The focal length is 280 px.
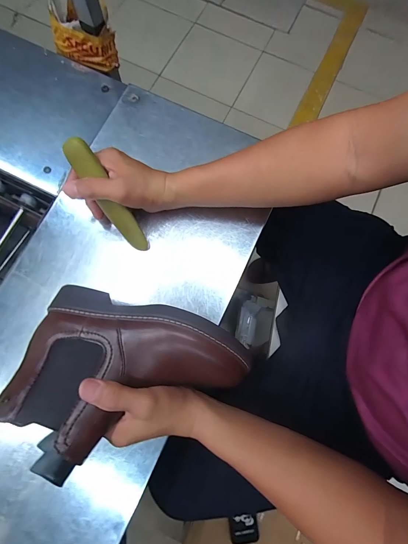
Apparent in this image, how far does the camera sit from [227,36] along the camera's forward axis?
1435 mm

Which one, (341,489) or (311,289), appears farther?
(311,289)

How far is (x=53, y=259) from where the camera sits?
1.321 feet

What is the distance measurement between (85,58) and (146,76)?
1.044 meters

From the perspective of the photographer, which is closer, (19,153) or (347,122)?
(347,122)

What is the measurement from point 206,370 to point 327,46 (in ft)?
6.103

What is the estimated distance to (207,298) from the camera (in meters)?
0.399

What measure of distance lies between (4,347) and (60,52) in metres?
0.504

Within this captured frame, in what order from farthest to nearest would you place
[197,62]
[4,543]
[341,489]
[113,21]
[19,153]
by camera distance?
[113,21], [197,62], [19,153], [4,543], [341,489]

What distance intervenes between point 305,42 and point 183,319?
1788 mm

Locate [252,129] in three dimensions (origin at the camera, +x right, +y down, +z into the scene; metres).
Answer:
(0.238, -0.695, 1.368)

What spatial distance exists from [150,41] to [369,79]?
131.8cm

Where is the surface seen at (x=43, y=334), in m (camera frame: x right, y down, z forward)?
(-0.180, 0.070, 0.313)

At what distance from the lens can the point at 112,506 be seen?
351mm

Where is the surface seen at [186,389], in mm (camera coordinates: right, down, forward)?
(-20, 136, 324)

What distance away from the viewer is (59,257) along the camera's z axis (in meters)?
0.404

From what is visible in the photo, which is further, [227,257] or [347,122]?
[227,257]

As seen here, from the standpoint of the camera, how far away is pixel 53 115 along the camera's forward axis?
452 mm

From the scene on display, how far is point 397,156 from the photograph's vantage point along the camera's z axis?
0.860 feet

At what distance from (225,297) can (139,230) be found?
15.5cm

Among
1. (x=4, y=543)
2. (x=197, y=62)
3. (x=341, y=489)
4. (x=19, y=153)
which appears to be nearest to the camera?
(x=341, y=489)

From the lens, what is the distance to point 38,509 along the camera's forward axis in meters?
0.338

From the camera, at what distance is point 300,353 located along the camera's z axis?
456 mm
